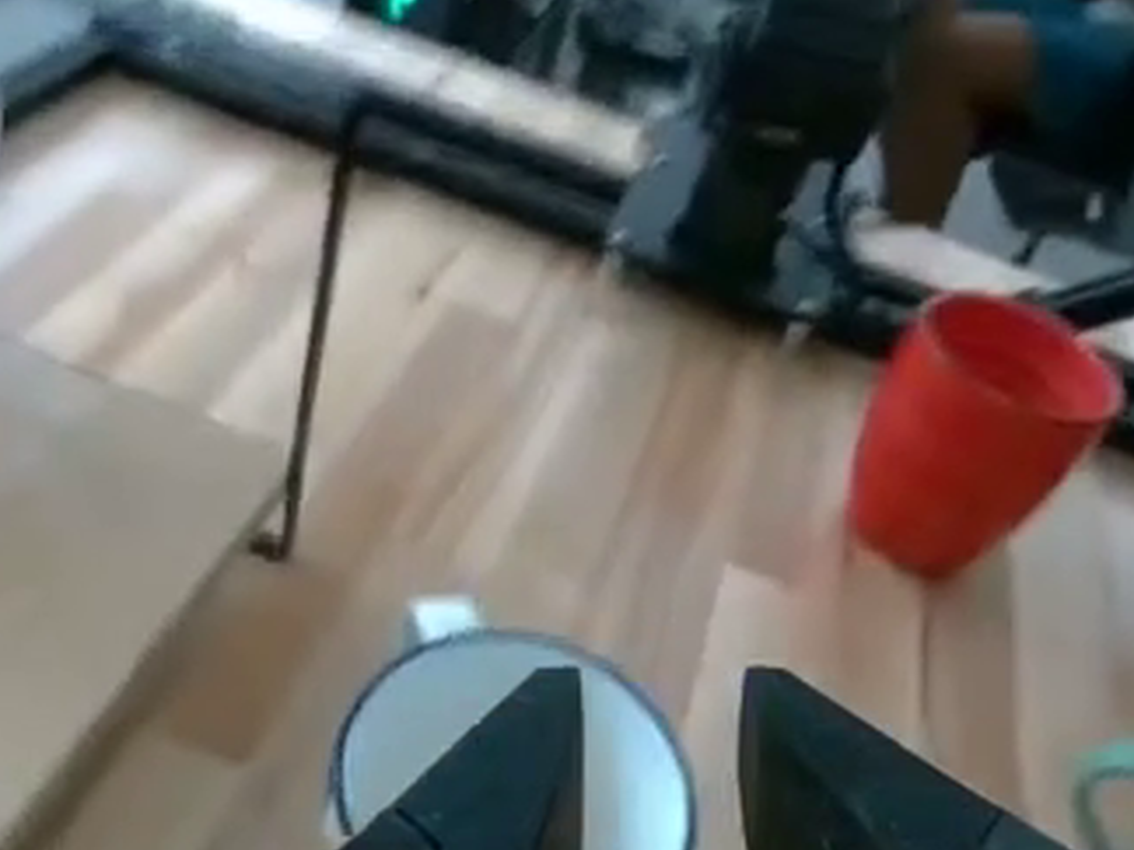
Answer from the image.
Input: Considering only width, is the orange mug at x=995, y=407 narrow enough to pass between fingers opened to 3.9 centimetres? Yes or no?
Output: No.
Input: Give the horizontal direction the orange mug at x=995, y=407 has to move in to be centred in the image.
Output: Left.
